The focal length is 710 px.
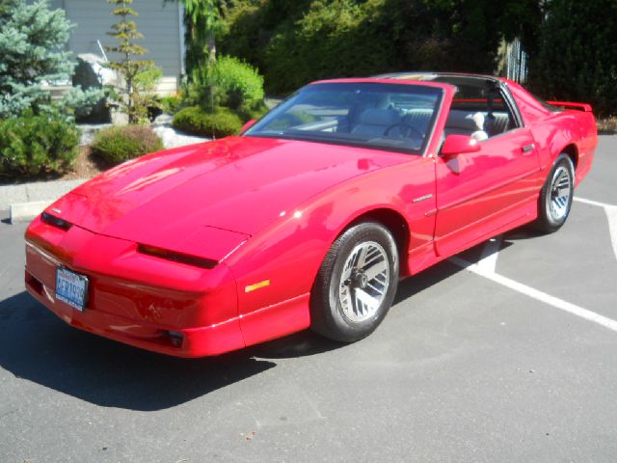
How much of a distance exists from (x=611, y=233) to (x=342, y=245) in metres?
3.53

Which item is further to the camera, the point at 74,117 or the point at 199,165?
the point at 74,117

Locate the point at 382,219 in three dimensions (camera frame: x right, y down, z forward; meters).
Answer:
(0.43, -0.07, 4.18)

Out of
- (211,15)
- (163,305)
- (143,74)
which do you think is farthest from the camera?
(211,15)

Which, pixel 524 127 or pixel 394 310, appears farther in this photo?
pixel 524 127

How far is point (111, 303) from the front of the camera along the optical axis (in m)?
3.39

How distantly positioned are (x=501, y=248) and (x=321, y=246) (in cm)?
272

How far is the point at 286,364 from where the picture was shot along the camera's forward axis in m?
3.78

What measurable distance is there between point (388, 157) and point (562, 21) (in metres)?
11.3

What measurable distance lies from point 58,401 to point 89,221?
3.08 ft

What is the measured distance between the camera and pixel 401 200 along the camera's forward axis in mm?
4113

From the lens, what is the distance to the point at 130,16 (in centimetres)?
1814

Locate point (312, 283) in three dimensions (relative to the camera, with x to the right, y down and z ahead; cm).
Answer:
(2, 26, 365)

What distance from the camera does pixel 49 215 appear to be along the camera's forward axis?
4020mm

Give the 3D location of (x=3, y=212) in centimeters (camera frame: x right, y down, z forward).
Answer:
(-318, -20, 743)

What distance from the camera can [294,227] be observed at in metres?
3.52

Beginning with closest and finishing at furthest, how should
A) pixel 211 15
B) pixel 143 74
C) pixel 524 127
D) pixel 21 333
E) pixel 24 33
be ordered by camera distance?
pixel 21 333
pixel 524 127
pixel 24 33
pixel 143 74
pixel 211 15

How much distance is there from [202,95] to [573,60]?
24.0 feet

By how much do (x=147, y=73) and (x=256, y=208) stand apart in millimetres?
9200

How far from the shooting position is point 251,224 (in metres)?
3.45

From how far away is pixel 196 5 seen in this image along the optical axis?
1446 cm

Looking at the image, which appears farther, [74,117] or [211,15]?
[211,15]

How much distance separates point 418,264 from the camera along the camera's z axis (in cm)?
441
